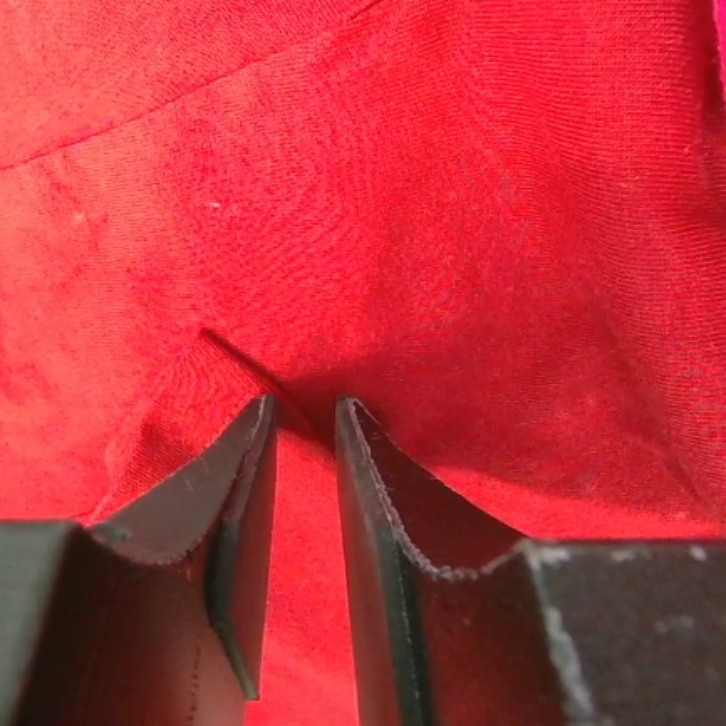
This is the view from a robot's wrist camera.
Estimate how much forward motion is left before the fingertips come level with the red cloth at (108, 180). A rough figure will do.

0.03 m

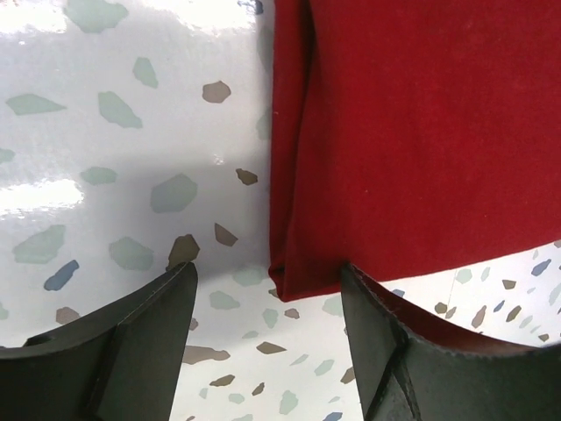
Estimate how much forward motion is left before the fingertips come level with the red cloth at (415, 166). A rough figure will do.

0.04 m

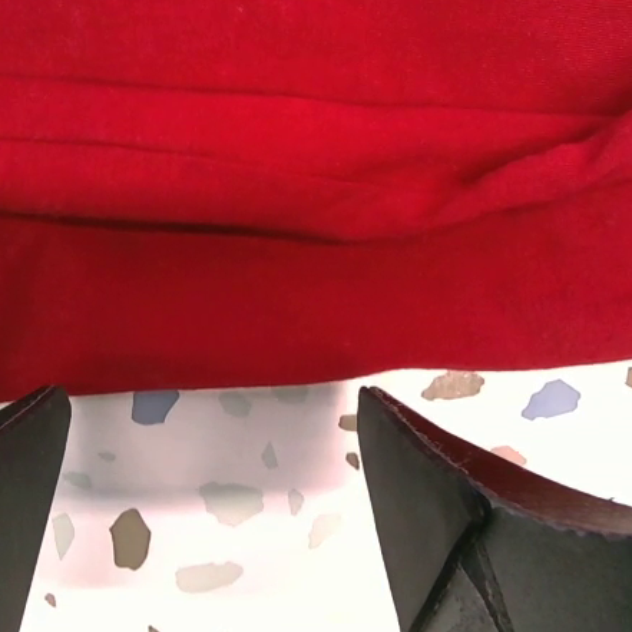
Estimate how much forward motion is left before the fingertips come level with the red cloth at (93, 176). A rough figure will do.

0.04 m

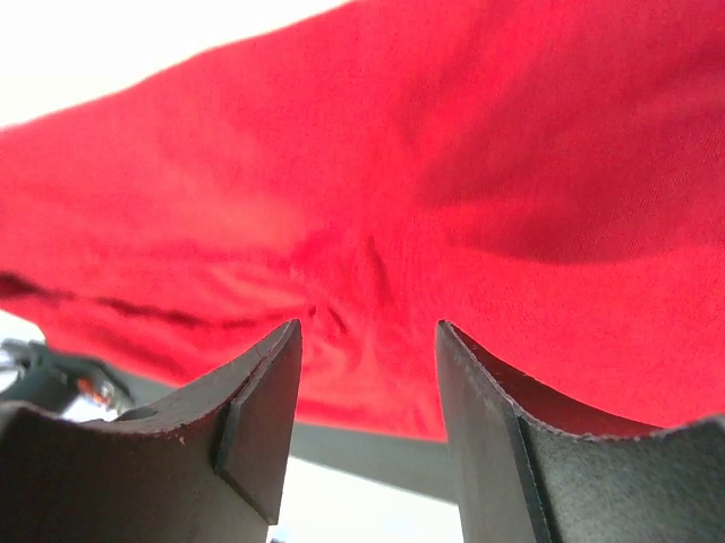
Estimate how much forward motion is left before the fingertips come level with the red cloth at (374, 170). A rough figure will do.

0.06 m

